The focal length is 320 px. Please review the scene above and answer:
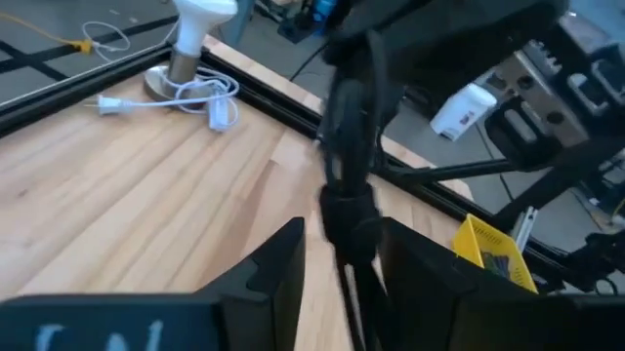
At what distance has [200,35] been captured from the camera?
45.0 centimetres

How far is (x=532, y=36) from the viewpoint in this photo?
0.381ft

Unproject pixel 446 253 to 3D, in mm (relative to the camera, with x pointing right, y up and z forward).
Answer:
(31, -18, 75)

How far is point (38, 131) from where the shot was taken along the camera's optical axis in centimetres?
34.9

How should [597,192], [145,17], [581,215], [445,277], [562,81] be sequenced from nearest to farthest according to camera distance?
[445,277] → [562,81] → [145,17] → [581,215] → [597,192]

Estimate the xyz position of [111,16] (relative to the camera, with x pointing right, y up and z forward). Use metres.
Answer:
(-1.410, 1.127, 2.169)

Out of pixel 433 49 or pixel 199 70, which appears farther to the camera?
pixel 199 70

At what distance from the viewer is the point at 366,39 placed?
0.088 metres

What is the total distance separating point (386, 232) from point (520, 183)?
425.7cm

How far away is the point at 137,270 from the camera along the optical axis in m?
0.296

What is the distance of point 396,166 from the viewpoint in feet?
2.148

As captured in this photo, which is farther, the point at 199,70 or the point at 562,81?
the point at 199,70

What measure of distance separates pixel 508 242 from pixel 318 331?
1.400 feet

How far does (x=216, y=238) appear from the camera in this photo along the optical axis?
0.360 m

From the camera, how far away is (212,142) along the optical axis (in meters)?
0.470

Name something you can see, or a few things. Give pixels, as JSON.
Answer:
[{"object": "black USB cable", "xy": [349, 211]}]

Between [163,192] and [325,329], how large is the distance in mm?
242

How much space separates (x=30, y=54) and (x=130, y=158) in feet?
5.919
